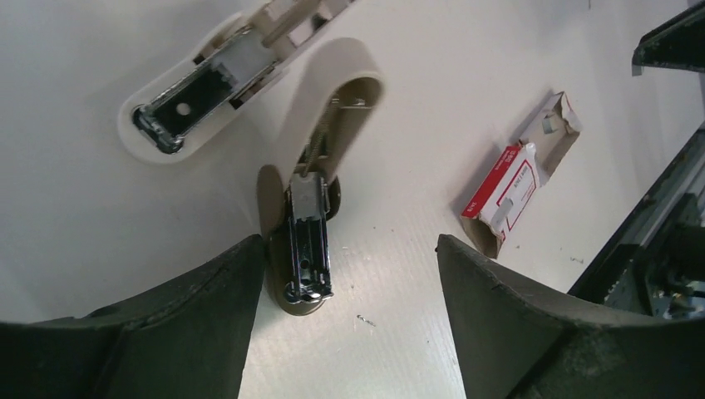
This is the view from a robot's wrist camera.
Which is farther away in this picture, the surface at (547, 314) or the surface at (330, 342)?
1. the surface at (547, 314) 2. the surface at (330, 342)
2. the surface at (330, 342)
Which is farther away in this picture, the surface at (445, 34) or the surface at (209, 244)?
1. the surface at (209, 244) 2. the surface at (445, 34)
2. the surface at (445, 34)
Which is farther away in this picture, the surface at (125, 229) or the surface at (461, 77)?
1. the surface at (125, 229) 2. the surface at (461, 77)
2. the surface at (461, 77)
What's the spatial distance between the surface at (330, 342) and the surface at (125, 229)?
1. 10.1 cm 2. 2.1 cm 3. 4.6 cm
1. 10.1 cm
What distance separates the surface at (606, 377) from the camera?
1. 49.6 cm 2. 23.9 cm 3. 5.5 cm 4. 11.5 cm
3. 5.5 cm
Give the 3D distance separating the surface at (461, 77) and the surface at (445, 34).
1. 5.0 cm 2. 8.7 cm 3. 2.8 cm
3. 2.8 cm
